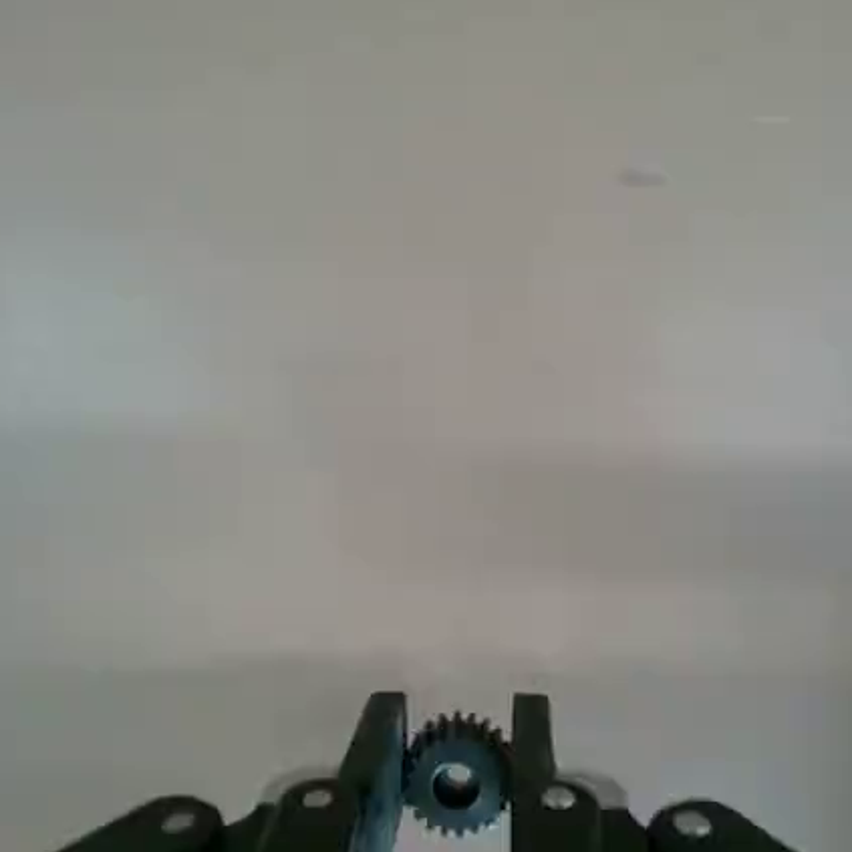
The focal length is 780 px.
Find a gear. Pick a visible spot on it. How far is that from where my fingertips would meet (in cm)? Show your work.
Where the fingertips would meet: pixel (461, 736), depth ≈ 15.6 cm
Gear: pixel (456, 758), depth ≈ 15.2 cm
Forward = object depth - fingertip depth = 15.2 - 15.6 = -0.4 cm
Right of the fingertips ≈ -0.1 cm
Down from the fingertips ≈ 0.3 cm
Distance = √(forward² + right² + down²) = √((-0.4)² + (-0.1)² + 0.3²) = 0.5 cm
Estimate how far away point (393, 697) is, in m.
0.149
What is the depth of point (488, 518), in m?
0.205
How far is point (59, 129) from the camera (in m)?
0.188
